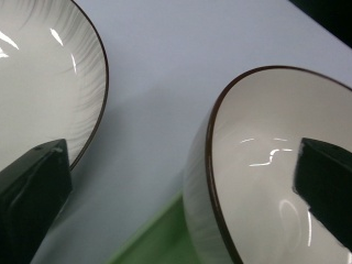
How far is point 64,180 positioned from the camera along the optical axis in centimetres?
7.9

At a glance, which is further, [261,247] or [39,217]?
[261,247]

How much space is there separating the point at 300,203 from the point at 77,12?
0.184 m

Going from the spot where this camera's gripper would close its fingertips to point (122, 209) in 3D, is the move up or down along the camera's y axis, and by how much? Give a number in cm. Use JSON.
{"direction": "down", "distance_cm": 3.4}

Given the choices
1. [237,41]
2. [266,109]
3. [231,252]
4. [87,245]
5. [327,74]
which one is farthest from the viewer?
[327,74]

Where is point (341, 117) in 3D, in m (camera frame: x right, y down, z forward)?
(0.083, -0.008, 0.127)

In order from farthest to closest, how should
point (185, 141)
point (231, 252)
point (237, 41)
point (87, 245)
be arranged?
point (237, 41) > point (185, 141) > point (87, 245) > point (231, 252)

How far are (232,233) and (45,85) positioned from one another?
0.447 feet

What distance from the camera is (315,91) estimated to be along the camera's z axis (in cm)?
12.4

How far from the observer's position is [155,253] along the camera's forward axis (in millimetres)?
114

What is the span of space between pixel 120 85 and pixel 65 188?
96mm

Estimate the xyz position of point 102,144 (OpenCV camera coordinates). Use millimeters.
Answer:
(-43, 7, 136)

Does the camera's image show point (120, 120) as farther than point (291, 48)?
No

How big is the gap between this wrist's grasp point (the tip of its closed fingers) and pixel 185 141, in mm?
44

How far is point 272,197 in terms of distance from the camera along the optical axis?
0.154 m

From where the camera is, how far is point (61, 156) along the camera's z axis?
77mm

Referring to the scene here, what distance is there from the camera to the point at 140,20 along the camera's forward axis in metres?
0.198

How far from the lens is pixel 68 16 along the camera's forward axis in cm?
13.9

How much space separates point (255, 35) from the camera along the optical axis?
0.801 feet

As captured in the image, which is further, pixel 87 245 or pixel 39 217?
pixel 87 245

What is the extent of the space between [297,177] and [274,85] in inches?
1.91

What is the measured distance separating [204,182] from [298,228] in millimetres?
110

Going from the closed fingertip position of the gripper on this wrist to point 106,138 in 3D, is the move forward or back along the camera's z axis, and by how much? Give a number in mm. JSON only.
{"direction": "forward", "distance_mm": 25}

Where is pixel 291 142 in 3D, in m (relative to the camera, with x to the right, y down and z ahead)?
(0.067, 0.006, 0.143)

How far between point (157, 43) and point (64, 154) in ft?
0.462

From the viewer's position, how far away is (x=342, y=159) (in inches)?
2.95

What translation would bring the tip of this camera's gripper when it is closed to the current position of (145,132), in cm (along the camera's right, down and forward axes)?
(-2.1, -0.6, 3.6)
